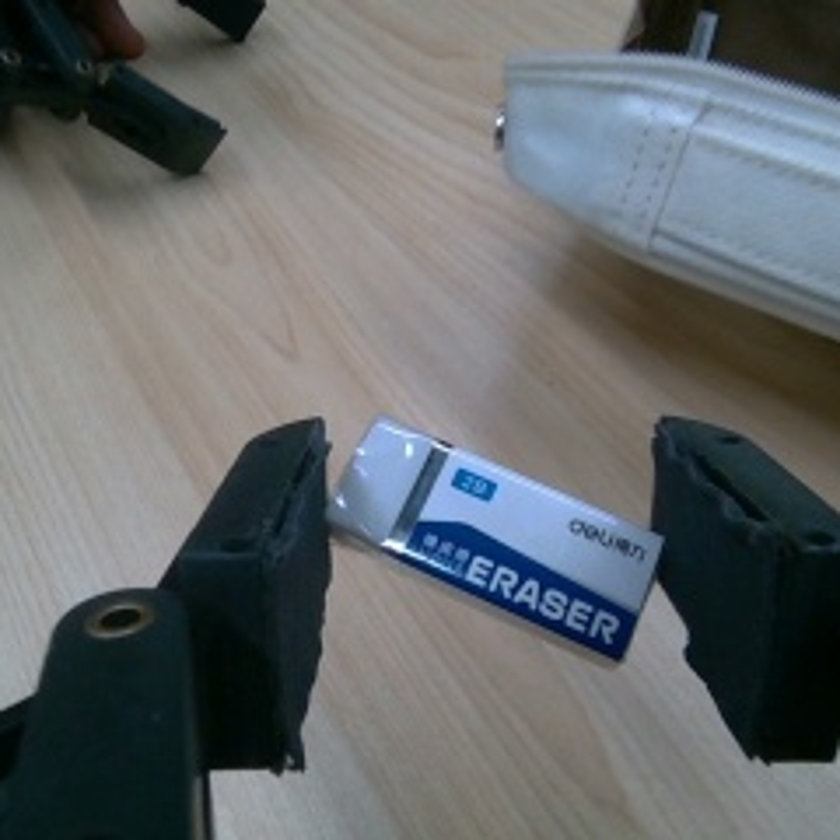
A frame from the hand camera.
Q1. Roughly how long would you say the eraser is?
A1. 0.043 m.

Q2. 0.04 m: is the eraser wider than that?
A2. No.

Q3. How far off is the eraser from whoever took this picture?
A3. 0.097 m.

